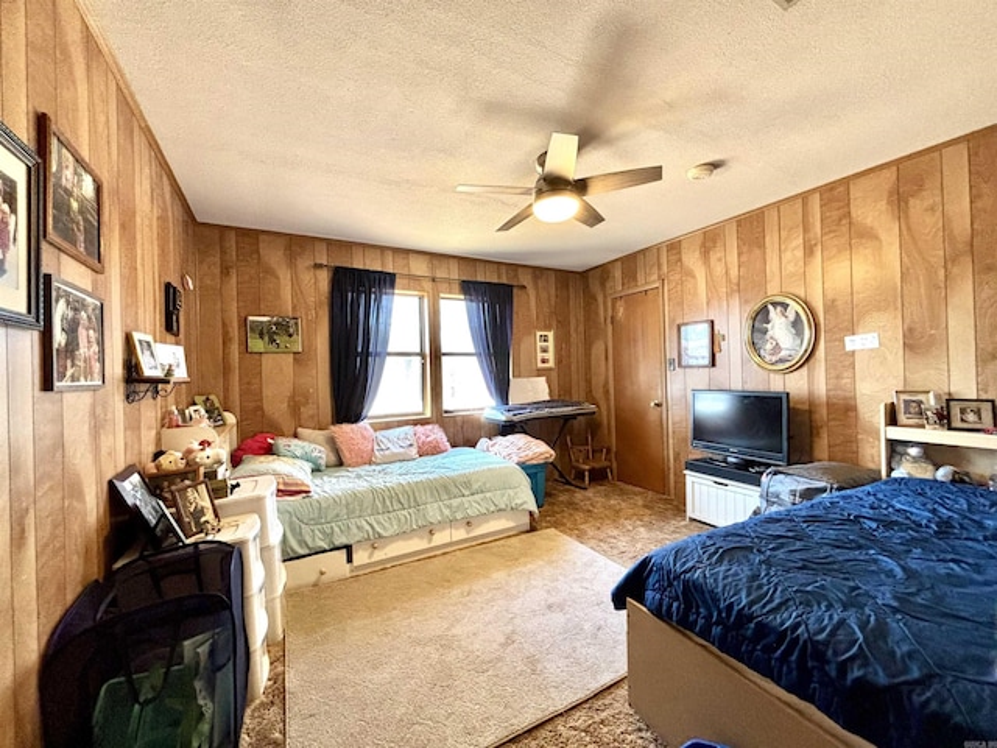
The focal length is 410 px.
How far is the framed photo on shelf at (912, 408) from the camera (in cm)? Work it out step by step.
Opposite edges: (893, 401), (935, 401)
True size ≈ 25.6 cm
Size in pixels = 935 − 893 = 42 px
Distance from the camera = focal length × true size ÷ size in pixels = 410 × 25.6 ÷ 42 = 249.9 cm
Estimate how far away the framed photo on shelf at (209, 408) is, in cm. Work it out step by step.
Opposite edges: (194, 395), (223, 424)
True size ≈ 31.3 cm
Size in pixels = √((223 − 194)² + (424 − 395)²) = 41 px
Distance from the camera = focal length × true size ÷ size in pixels = 410 × 31.3 ÷ 41 = 313.0 cm
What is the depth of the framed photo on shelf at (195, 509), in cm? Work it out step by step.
Opposite edges: (186, 481), (204, 536)
True size ≈ 23.9 cm
Size in pixels = √((204 − 186)² + (536 − 481)²) = 58 px
Distance from the camera = focal length × true size ÷ size in pixels = 410 × 23.9 ÷ 58 = 168.9 cm
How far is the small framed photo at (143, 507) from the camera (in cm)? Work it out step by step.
Opposite edges: (121, 470), (170, 547)
True size ≈ 34.9 cm
Size in pixels = √((170 − 121)² + (547 − 470)²) = 91 px
Distance from the camera = focal length × true size ÷ size in pixels = 410 × 34.9 ÷ 91 = 157.2 cm
